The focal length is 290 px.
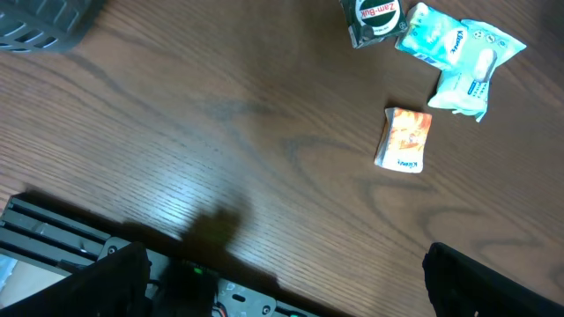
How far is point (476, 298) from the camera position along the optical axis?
71 mm

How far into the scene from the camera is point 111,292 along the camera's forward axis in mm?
77

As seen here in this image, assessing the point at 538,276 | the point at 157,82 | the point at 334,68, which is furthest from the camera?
the point at 538,276

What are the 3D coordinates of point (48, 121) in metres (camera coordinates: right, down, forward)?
(-0.253, -0.040, 0.304)

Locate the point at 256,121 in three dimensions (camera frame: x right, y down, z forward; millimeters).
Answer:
(-32, -44, 339)

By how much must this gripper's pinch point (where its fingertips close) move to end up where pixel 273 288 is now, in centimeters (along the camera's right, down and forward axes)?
(-1.2, 12.8, 26.3)

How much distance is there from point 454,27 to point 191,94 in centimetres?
32.1

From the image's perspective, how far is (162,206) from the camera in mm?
328

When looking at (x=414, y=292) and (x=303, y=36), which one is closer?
(x=303, y=36)

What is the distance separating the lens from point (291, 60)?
34.1cm

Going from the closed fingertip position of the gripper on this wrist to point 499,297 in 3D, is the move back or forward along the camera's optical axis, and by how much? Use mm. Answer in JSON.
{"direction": "back", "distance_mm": 32}

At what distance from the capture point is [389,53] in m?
0.361

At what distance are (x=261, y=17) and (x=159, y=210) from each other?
25.2 centimetres

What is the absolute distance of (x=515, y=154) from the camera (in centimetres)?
40.4

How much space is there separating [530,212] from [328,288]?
32.0 centimetres

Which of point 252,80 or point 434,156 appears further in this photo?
point 434,156

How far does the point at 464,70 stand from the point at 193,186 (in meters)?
0.355

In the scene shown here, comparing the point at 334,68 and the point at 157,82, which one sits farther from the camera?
the point at 334,68

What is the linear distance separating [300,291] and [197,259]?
136 millimetres

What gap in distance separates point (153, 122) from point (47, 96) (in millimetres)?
111

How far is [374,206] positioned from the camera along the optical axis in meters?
0.373

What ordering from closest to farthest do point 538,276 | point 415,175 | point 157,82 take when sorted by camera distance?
point 157,82 → point 415,175 → point 538,276

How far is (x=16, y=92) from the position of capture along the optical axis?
297 millimetres

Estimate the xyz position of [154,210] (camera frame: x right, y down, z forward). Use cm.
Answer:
(-14.8, 5.8, 32.7)

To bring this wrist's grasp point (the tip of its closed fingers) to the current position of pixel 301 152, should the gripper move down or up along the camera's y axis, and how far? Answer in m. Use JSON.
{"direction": "up", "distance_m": 0.042}

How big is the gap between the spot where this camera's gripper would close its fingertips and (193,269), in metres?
0.255

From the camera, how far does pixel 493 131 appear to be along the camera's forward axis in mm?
395
